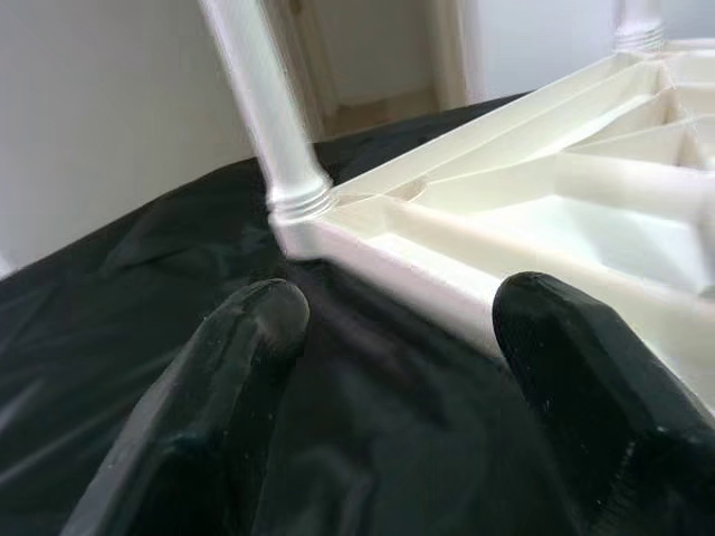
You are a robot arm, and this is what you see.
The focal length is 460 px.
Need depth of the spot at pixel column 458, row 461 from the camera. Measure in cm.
17.3
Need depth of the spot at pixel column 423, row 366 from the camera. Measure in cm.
22.4
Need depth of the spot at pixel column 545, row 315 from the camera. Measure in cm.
7.9
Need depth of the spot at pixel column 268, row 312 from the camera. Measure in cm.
8.1
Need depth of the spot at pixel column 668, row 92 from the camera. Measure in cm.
41.2
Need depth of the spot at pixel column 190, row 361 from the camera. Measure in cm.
6.6
